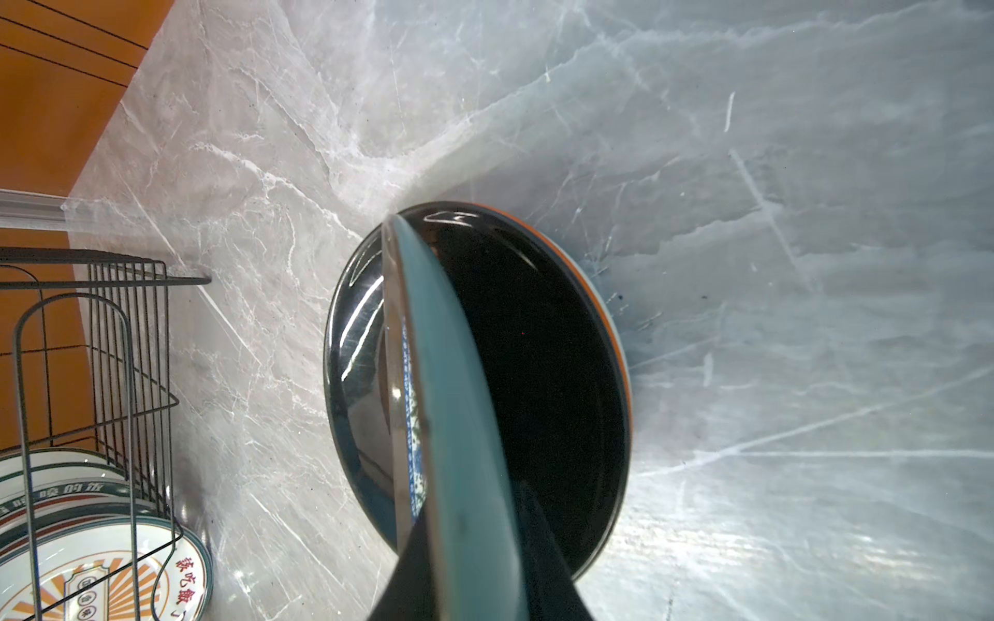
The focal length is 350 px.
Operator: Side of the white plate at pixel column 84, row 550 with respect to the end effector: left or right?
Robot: Left
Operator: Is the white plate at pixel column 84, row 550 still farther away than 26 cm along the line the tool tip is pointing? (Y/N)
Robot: N
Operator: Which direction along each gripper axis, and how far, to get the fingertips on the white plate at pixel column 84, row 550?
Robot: Left by 33.9 cm, down by 22.4 cm, forward by 11.6 cm
